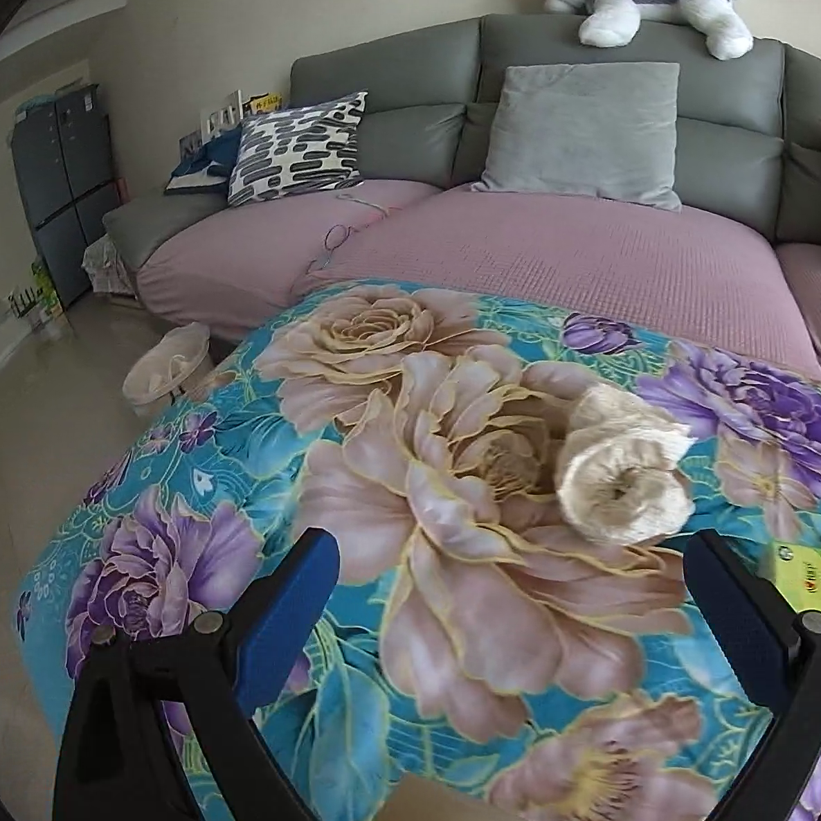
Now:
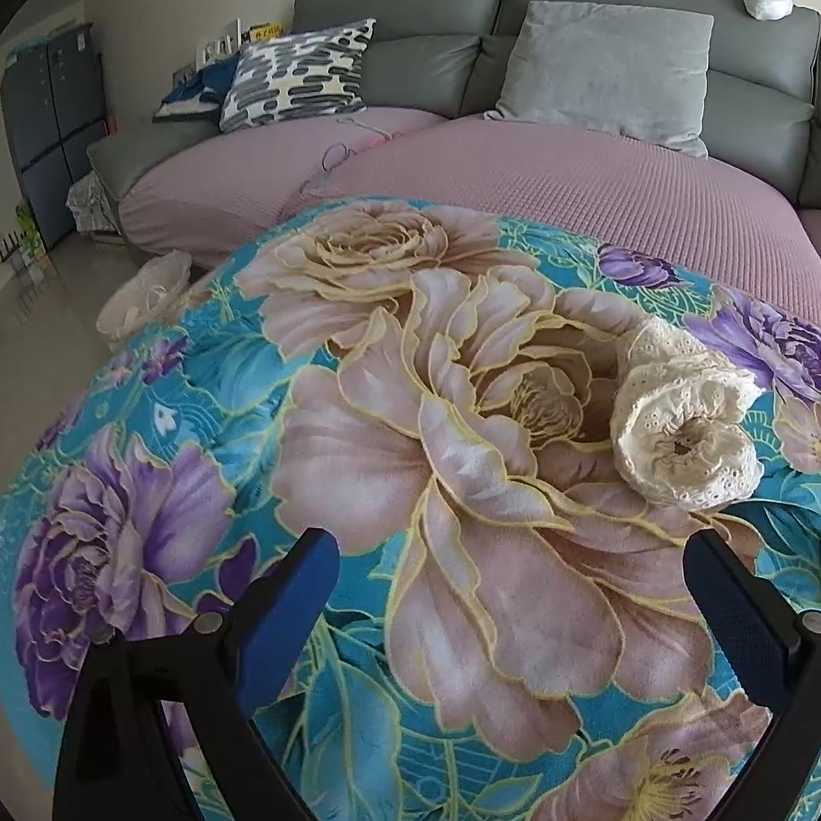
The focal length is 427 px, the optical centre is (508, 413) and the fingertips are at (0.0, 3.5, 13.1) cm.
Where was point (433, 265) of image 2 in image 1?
[420, 348]
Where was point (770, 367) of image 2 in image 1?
[716, 414]
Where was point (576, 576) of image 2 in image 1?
[527, 600]
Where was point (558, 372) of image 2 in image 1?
[520, 437]
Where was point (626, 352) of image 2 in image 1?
[570, 418]
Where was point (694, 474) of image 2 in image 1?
[622, 516]
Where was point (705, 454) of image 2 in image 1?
[632, 499]
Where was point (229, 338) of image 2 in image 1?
[253, 416]
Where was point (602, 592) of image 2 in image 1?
[548, 612]
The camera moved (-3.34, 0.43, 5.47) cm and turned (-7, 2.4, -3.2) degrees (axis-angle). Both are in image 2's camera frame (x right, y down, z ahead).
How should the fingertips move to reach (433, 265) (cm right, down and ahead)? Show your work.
Same point in image 1: (420, 348)
Lens distortion: small
Without the rotation = (420, 348) rotated by (7, -2.4, 3.2) degrees = (404, 287)
Shift in x = 404 - 433 = -29 px
Pixels from centre = 404 - 508 = -104 px
Depth = (focal length * move right - pixels from centre * move ahead) / shift = (427 * (-3.34) - (-104) * 5.47) / (-29) = (-1426.18 - (-568.88)) / (-29) = -857.3 / (-29) = 29.6 cm
Right of the camera ~ -5.5 cm
Down from the camera ~ -10.9 cm
Offset = (right, down, depth) - fingertips = (-5.5, -10.9, 29.6) - (0.0, 3.5, 13.1) = (-5.5, -14.4, 16.5) cm
Between the fingers? no
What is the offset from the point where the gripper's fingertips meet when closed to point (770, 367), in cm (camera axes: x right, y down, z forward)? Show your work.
Same point in image 1: (716, 414)
Lens distortion: too large to triangulate
Estimated depth ~ 26.4 cm
Right of the camera ~ 18.8 cm
Down from the camera ~ -3.3 cm
Offset = (right, down, depth) - fingertips = (18.8, -3.3, 26.4) - (0.0, 3.5, 13.1) = (18.8, -6.8, 13.3) cm
Between the fingers? no
